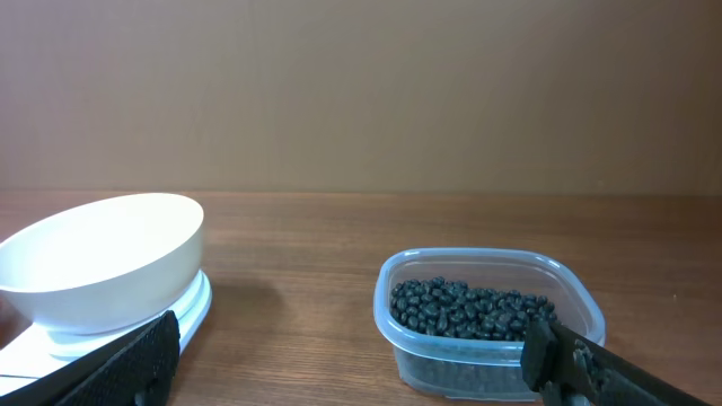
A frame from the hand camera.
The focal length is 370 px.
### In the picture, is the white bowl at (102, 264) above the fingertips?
yes

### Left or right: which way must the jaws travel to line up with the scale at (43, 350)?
left

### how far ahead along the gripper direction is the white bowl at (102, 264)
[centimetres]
approx. 23.9 cm

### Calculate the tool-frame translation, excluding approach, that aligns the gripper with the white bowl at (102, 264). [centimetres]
left by 26.4 cm / down by 14.2 cm

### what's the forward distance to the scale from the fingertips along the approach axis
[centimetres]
approx. 15.7 cm

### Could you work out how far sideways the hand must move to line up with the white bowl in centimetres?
left by 26.4 cm

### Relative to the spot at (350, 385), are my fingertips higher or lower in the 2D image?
higher

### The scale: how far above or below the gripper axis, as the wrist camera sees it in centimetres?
down by 17.4 cm

